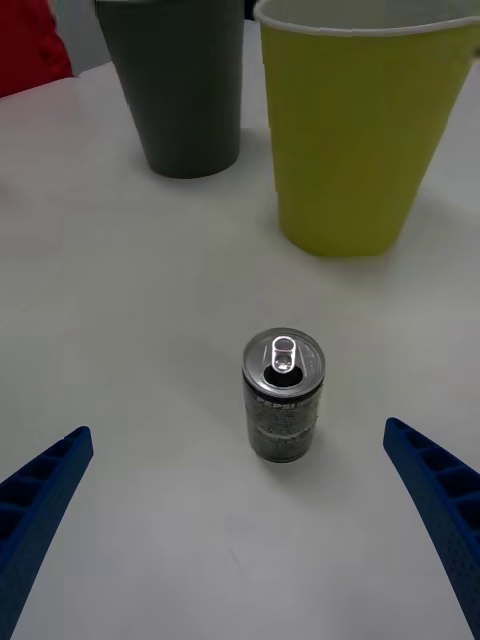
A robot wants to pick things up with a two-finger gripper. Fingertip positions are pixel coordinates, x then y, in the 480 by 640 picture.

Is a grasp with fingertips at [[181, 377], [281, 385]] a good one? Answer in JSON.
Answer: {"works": false, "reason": "finger_hits_object"}

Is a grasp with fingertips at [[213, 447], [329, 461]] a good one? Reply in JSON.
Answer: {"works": false, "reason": "misses"}

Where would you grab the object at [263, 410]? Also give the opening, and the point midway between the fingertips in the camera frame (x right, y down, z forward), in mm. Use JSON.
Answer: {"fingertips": [[227, 381], [336, 392]], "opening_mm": 72, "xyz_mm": [30, 43, 262]}

